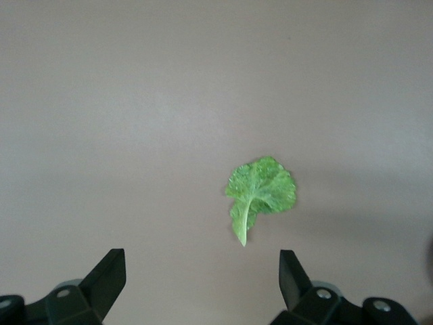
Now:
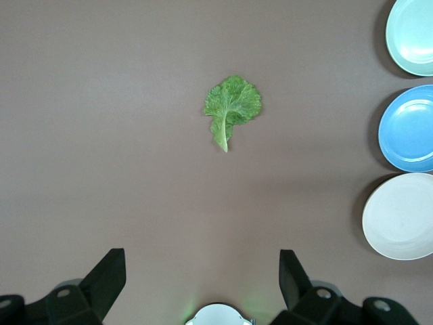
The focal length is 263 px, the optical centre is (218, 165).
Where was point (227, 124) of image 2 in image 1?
[251, 211]
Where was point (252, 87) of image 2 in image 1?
[287, 176]
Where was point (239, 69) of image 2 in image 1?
[275, 150]
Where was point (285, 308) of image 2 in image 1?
on the gripper
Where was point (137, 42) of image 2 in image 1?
[163, 101]
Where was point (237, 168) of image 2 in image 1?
[254, 265]
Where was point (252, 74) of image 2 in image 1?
[290, 158]
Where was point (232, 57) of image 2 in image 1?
[269, 135]
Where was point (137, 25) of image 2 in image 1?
[166, 83]
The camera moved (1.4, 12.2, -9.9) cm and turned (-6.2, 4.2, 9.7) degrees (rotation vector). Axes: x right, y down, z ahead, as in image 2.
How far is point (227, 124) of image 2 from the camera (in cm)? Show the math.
Match in image 1: (251, 211)
Lens distortion: small
With the camera's turn undone = (251, 211) rotated by (6.2, -4.2, -9.7) degrees = (236, 178)
Shift in y = 178 - 124 = 54 px
Pixels from centre = 178 - 165 = 13 px
Depth = (focal length * move down - pixels from centre * move ahead) / shift = (263 * 12.2 - 13 * (-9.9)) / 54 = (3208.6 - (-128.7)) / 54 = 3337.3 / 54 = 61.8 cm
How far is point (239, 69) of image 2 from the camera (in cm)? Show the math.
Match in image 1: (275, 150)
Lens distortion: small
With the camera's turn undone = (275, 150) rotated by (6.2, -4.2, -9.7) degrees = (250, 114)
Shift in y = 114 - 69 = 45 px
Pixels from centre = 114 - 165 = -51 px
Depth = (focal length * move down - pixels from centre * move ahead) / shift = (263 * 12.2 - (-51) * (-9.9)) / 45 = (3208.6 - 504.9) / 45 = 2703.7 / 45 = 60.1 cm
